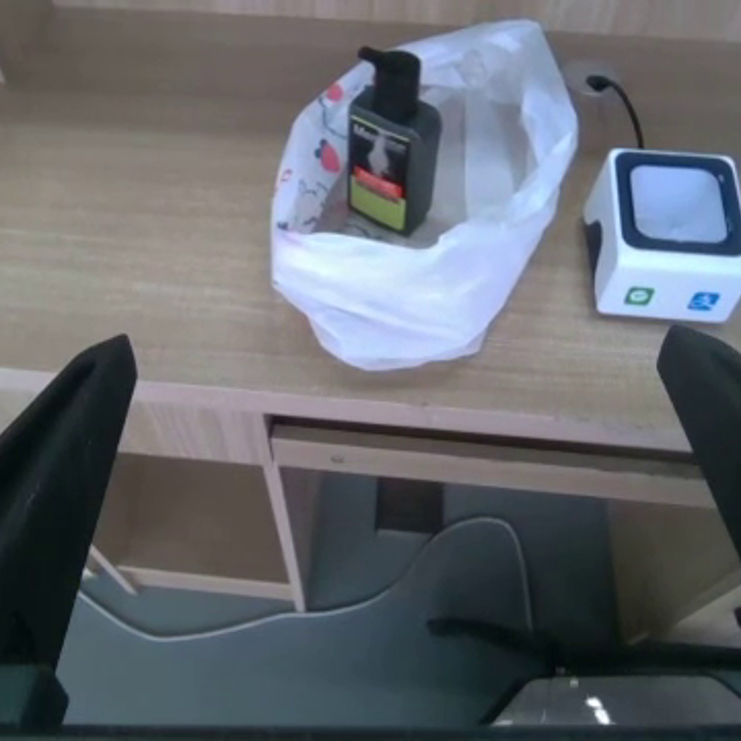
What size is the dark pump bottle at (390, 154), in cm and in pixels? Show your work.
Real size ~ 12.8 cm
Edge pixels: (382, 224), (404, 53)
Size in the image = sqrt((404 - 382)**2 + (224 - 53)**2) = 172 px
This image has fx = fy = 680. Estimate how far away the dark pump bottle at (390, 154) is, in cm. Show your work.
Depth = focal length * real size / size in the image = 680 * 12.8 / 172 = 50.6 cm
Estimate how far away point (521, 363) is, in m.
0.47
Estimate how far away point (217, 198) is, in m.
0.56
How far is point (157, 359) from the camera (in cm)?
46.9
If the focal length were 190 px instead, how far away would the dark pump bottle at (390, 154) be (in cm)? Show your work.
Depth = focal length * real size / size in the image = 190 * 12.8 / 172 = 14.1 cm
